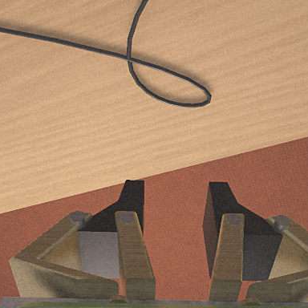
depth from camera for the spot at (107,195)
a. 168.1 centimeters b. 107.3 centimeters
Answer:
a.
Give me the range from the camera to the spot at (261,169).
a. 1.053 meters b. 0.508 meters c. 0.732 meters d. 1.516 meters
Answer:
d.
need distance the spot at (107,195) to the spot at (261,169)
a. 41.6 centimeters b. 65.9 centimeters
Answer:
b.
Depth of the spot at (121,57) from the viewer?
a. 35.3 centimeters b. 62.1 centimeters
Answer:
a.
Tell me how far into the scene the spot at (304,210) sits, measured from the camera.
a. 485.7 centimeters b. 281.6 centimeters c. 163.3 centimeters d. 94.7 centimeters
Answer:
c.
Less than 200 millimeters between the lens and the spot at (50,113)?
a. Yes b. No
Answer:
b.
